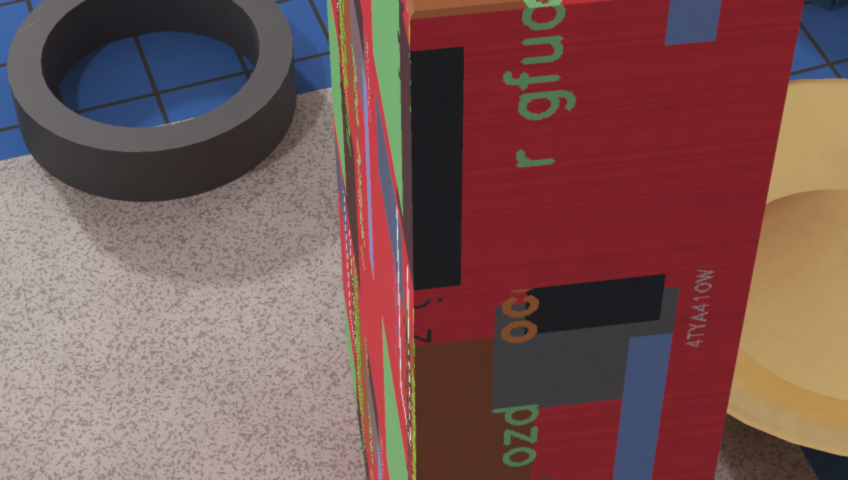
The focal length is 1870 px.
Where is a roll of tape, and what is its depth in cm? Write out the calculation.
Location: (159, 150)
Opposite edges: (13, 101), (295, 101)
Size in the image = 295 - 13 = 282 px
Physical size: about 9.6 cm
Depth = focal length * physical size / size in the image = 1870 * 9.6 / 282 = 63.7 cm
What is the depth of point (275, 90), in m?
0.639
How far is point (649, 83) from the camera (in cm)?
28.7
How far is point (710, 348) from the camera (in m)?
0.338
